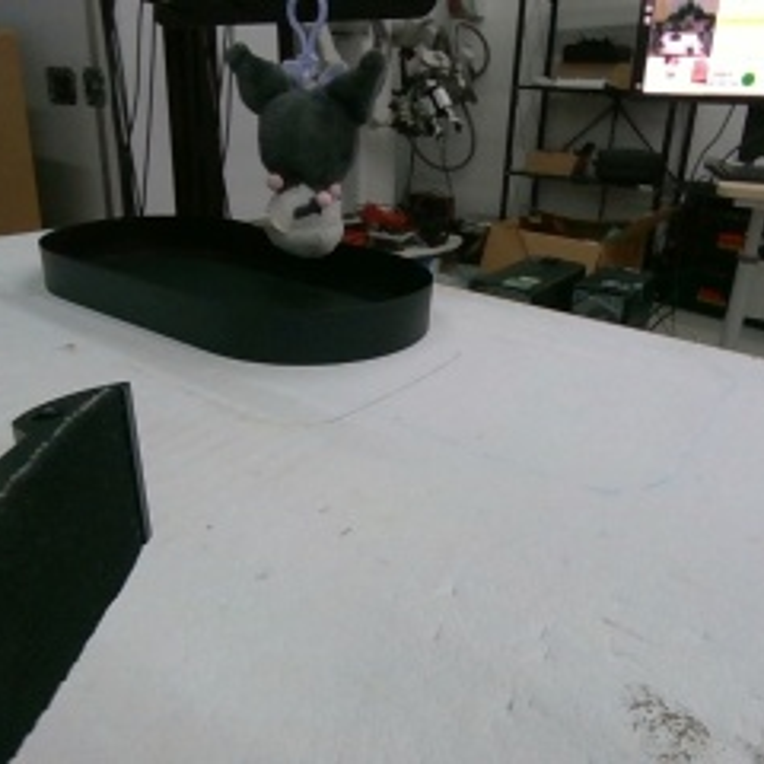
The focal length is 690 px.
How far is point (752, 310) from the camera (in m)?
1.729
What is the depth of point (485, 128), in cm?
323.3
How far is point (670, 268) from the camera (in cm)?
271.2
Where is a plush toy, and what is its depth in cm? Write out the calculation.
Pixel: (310, 106)
Opposite edges: (296, 252), (305, 71)
Size in pixels = sqrt((305 - 296)^2 + (252 - 71)^2) = 181 px
True size: about 11.2 cm
Depth = focal length * true size / size in pixels = 690 * 11.2 / 181 = 42.7 cm
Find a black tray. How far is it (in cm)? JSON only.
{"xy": [157, 262], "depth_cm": 52.9}
